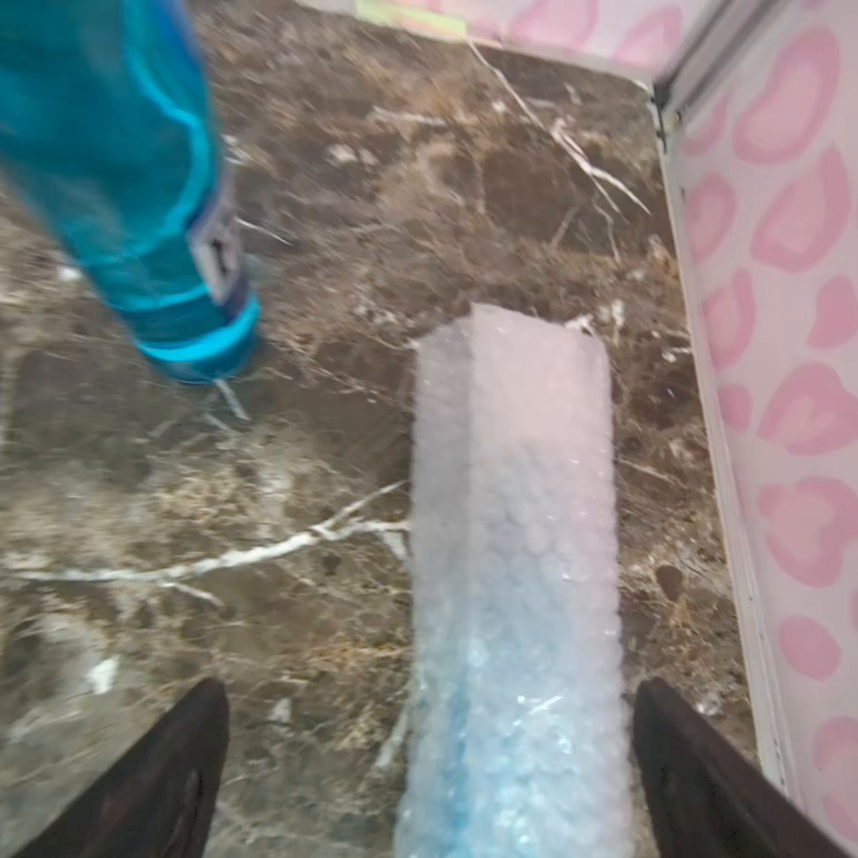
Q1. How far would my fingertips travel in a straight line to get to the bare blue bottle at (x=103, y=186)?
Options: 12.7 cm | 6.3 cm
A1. 12.7 cm

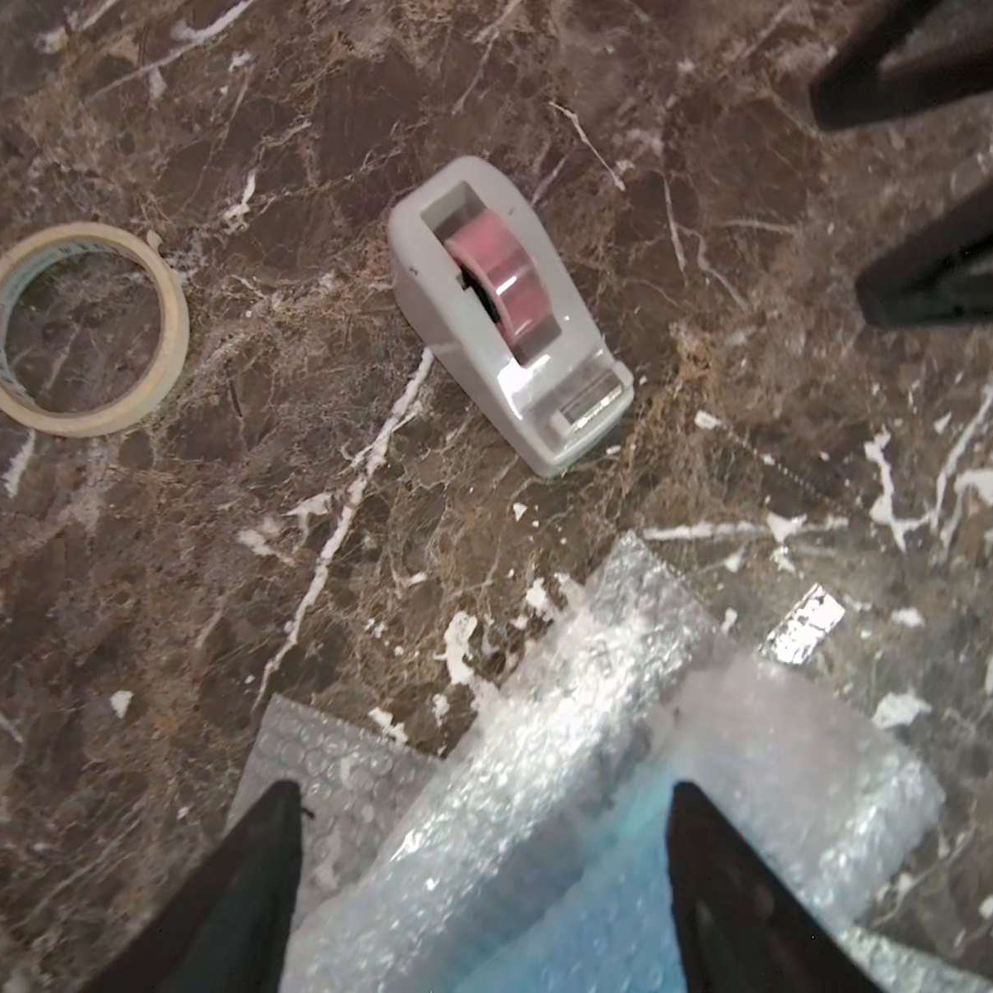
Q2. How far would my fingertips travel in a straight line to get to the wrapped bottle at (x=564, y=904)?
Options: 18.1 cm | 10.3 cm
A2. 18.1 cm

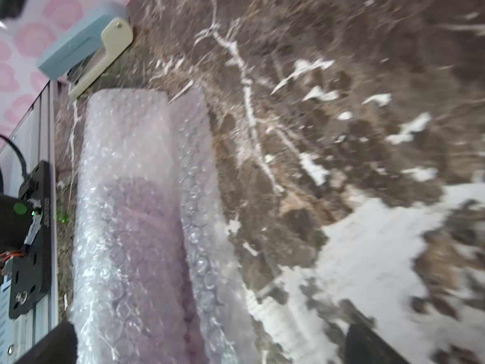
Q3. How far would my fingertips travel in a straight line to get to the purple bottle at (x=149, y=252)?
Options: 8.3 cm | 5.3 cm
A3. 8.3 cm

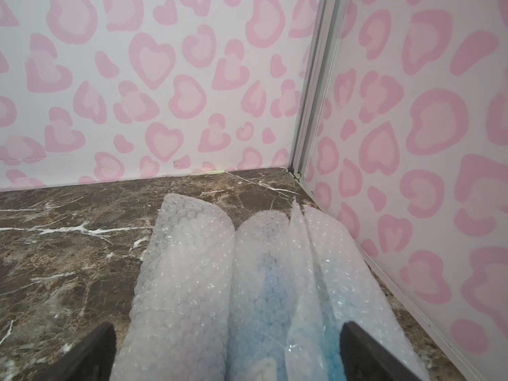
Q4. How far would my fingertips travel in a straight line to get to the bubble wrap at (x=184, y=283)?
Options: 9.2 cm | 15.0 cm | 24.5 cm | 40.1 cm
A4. 9.2 cm

